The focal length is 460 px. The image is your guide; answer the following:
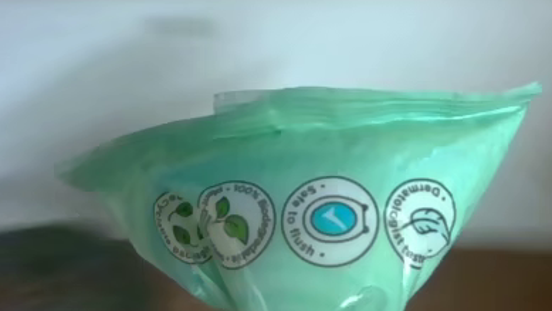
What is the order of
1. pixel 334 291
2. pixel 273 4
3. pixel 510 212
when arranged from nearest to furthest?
pixel 334 291, pixel 273 4, pixel 510 212

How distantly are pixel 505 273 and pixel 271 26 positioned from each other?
428mm

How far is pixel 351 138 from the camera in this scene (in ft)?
0.257

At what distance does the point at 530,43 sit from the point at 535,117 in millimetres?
87

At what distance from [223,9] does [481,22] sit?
8.05 inches

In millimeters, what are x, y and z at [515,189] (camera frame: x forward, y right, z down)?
(494, 271, 38)

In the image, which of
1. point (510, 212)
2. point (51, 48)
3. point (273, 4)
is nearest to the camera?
point (273, 4)

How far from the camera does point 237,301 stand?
0.077m

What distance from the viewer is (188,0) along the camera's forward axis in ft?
1.225

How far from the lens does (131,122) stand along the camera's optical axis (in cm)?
47.8

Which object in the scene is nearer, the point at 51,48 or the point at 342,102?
the point at 342,102

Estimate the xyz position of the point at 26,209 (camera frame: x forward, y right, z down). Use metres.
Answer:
(0.620, -0.318, 0.070)

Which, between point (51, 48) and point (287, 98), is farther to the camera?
point (51, 48)

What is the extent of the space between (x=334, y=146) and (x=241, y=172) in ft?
0.055

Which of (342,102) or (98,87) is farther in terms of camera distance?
(98,87)

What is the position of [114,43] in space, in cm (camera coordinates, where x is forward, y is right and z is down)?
(41.0, -13.6, -9.5)

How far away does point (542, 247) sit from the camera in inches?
22.50

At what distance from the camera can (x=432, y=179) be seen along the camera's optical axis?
0.247ft

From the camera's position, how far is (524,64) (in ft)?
1.230

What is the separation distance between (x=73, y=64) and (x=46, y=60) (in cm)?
2.4

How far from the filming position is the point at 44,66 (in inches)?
17.20

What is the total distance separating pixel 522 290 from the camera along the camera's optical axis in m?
0.538
